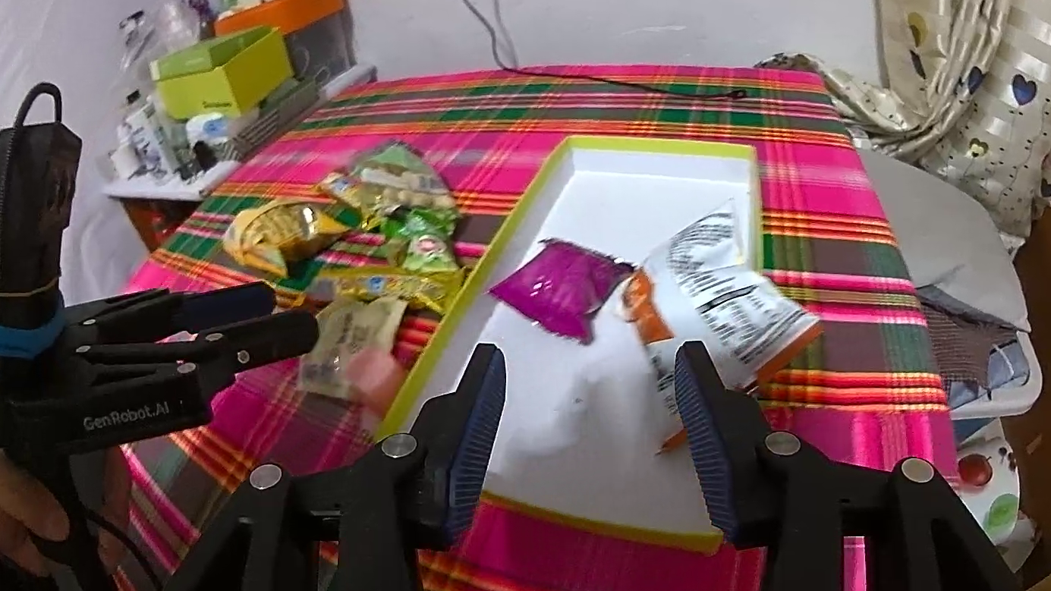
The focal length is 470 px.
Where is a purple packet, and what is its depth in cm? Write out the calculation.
Pixel: (567, 284)
Opposite edges: (535, 323), (582, 247)
Size in pixels = √((582 − 535)² + (323 − 247)²) = 89 px
Real size ≈ 5.1 cm
Depth = focal length × real size ÷ size in pixels = 470 × 5.1 ÷ 89 = 26.9 cm
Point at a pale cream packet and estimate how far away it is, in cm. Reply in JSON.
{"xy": [347, 341], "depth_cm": 24.3}
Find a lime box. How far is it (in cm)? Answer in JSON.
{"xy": [225, 75], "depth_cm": 52.4}
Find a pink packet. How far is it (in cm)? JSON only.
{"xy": [377, 375], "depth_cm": 19.9}
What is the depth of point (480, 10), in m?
0.78
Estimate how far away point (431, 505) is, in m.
0.06
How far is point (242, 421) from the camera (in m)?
0.22
